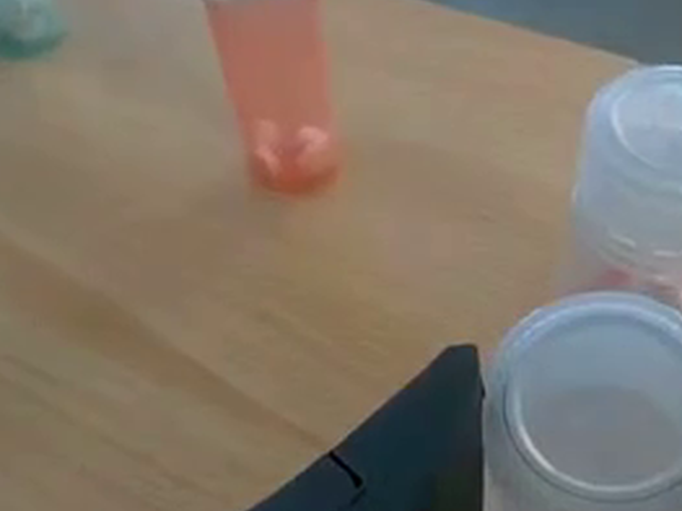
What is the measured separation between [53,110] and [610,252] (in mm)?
168

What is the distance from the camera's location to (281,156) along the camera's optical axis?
209mm

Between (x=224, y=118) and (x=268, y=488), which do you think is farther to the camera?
(x=224, y=118)

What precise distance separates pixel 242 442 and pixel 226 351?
22 mm

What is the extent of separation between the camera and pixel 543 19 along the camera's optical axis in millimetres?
2018

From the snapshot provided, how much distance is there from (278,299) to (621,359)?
0.104 meters

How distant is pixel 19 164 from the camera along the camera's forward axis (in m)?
0.231

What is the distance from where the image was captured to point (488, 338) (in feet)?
0.590

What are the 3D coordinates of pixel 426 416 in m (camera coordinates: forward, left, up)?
(0.084, -0.009, -0.016)

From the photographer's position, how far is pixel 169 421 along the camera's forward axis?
0.174m

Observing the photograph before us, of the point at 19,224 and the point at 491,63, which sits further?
the point at 491,63

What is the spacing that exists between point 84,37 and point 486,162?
129 millimetres

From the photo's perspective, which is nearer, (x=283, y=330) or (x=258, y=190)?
(x=283, y=330)

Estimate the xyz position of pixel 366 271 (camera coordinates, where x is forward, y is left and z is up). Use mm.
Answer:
(197, -7, -4)

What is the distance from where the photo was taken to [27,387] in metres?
0.183

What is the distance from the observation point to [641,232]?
12.6cm

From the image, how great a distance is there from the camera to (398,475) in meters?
0.072

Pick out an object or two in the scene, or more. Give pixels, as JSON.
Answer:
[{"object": "clear white-capped bottle", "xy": [610, 468]}]
